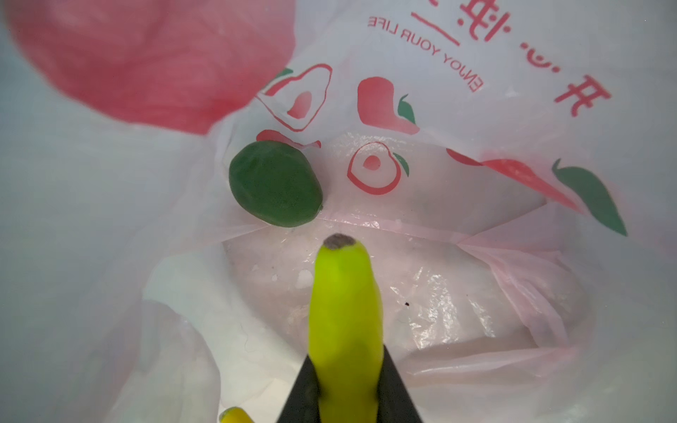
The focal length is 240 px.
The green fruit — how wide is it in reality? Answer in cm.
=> 8.0
